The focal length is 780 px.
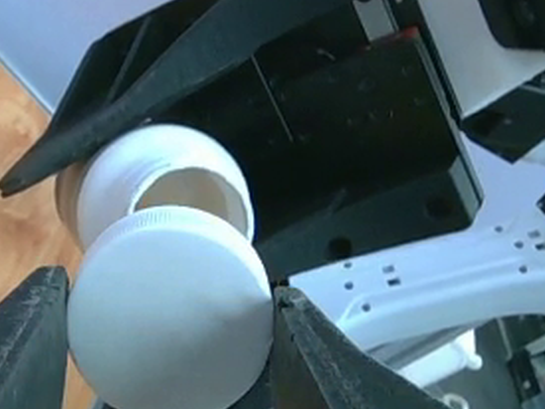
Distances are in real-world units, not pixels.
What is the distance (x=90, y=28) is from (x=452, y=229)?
600mm

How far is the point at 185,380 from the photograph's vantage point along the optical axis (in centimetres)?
14.1

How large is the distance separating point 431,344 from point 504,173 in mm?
196

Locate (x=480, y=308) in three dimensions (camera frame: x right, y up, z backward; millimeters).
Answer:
(136, -69, -534)

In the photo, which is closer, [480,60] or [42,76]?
[480,60]

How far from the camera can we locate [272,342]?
0.109 m

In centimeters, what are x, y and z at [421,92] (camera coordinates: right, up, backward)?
(4.4, 3.4, -24.1)

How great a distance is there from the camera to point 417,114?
24.5cm

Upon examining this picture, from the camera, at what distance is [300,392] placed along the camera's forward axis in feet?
0.300

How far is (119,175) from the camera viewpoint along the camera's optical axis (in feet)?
0.667

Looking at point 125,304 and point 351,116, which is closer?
point 125,304

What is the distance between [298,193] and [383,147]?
0.034 meters

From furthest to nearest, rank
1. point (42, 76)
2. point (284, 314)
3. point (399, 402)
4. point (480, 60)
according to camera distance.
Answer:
point (42, 76)
point (480, 60)
point (284, 314)
point (399, 402)

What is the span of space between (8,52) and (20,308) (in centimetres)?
72.6

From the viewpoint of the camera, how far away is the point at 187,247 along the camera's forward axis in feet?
0.446

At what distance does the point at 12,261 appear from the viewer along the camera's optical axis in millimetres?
545

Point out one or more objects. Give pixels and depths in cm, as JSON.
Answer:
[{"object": "bottle", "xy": [159, 179], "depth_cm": 20.1}, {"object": "white cap", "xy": [167, 314], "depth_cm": 13.8}]

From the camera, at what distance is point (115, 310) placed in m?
0.136
